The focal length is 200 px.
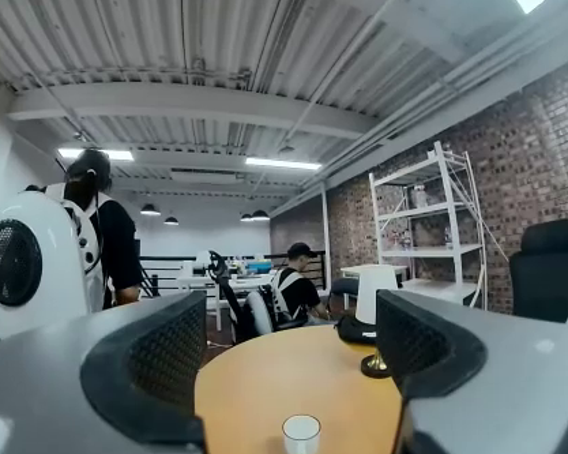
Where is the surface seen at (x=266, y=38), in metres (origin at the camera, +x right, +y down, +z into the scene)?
(-0.162, -1.598, 1.309)

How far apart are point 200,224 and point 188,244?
577 millimetres

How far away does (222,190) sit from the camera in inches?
185.56

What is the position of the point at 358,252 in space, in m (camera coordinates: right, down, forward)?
(1.294, 0.469, 3.450)

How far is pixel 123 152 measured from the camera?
2136 mm

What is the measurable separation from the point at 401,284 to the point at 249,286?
1.63 metres

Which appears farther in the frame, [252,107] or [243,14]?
[252,107]

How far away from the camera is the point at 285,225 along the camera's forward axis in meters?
5.58

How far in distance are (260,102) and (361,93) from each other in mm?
1219

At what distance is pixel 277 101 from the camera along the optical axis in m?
2.06

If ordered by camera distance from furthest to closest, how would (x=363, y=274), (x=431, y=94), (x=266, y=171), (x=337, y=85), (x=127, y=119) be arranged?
1. (x=266, y=171)
2. (x=127, y=119)
3. (x=337, y=85)
4. (x=431, y=94)
5. (x=363, y=274)

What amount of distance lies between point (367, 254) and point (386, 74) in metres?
2.61

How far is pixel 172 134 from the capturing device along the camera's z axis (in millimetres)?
2775

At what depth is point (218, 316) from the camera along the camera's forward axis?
274.7cm

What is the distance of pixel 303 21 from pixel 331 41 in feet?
1.11

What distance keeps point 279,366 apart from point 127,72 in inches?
106.52

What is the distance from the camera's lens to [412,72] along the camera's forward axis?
1600 mm

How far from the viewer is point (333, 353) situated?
0.78 metres

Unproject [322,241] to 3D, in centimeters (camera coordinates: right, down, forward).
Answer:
(86.5, 35.0, 463.3)

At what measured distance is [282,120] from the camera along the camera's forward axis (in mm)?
2107

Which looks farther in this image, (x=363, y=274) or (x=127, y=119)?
(x=127, y=119)

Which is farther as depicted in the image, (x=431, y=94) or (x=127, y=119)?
(x=127, y=119)

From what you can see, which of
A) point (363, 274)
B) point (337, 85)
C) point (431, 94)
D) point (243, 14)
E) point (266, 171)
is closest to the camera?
point (363, 274)
